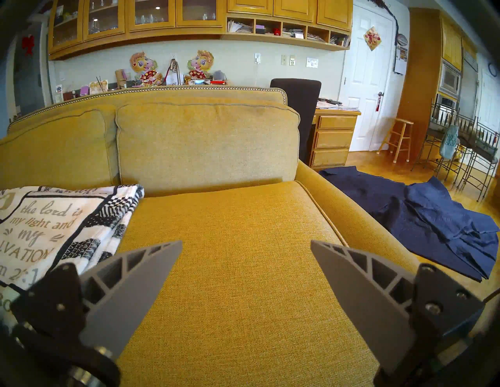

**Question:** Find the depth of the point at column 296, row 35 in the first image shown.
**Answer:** Estimated at 167.8 cm.

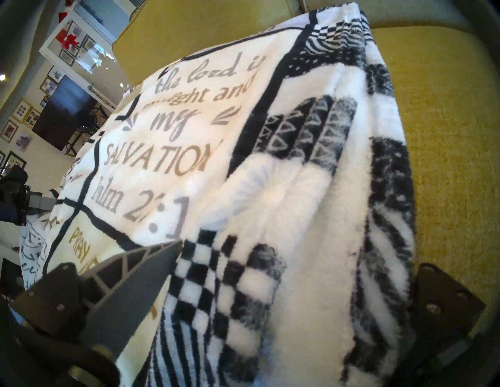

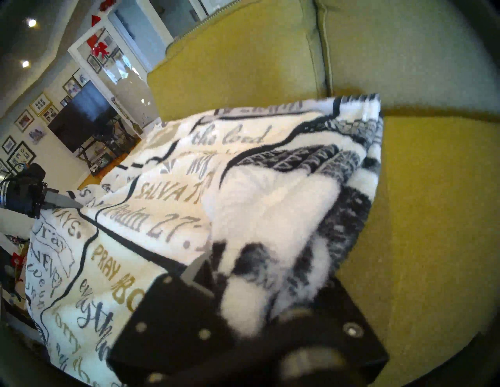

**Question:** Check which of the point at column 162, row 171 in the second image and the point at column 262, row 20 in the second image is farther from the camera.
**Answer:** Probably the point at column 262, row 20 in the second image.

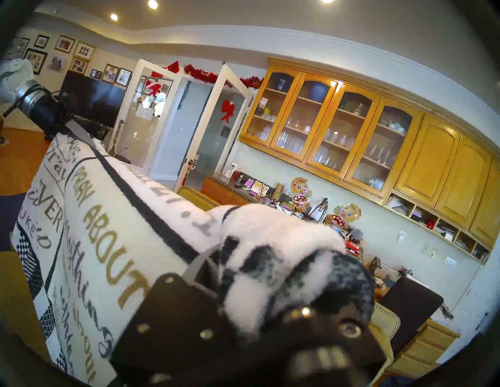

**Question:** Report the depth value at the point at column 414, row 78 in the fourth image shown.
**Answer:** Approximately 135.2 cm.

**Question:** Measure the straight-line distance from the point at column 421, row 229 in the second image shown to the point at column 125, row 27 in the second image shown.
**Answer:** It's about 82.7 cm.

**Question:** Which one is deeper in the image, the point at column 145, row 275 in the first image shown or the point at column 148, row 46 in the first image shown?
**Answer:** That's the point at column 148, row 46 in the first image shown.

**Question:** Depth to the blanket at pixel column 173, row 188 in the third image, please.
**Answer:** Somewhere near 28.8 cm.

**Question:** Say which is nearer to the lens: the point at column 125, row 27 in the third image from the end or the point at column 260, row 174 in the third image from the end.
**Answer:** The point at column 260, row 174 in the third image from the end, I think.

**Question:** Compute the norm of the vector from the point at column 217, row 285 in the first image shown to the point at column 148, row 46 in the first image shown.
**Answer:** Best guess: 231.5 cm.

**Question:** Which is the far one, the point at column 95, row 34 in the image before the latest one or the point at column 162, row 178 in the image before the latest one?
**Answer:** The point at column 95, row 34 in the image before the latest one, it's more distant.

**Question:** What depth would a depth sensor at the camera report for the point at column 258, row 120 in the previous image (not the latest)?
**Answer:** The camera is 32.5 cm from the point at column 258, row 120 in the previous image (not the latest).

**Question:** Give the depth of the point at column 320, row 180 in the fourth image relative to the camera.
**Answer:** Looks like 219.6 cm.

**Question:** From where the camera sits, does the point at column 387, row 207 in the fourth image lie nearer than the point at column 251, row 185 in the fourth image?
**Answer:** Yes

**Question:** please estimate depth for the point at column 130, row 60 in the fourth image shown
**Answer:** 381.5 cm.

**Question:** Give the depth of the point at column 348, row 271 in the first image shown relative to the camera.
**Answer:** 7.9 cm or so.

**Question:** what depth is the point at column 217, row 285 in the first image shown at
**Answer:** About 27.7 cm.

